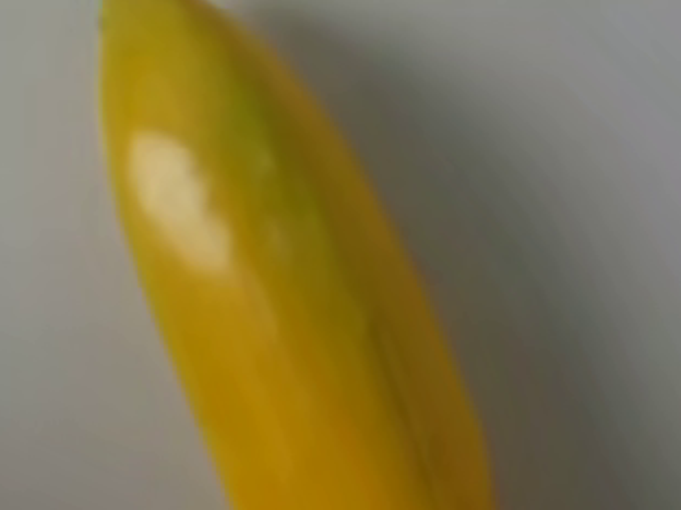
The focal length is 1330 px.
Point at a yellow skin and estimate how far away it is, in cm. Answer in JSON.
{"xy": [297, 325], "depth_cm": 16.4}
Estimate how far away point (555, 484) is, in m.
0.21
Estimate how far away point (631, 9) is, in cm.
20.1
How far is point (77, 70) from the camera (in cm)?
20.0
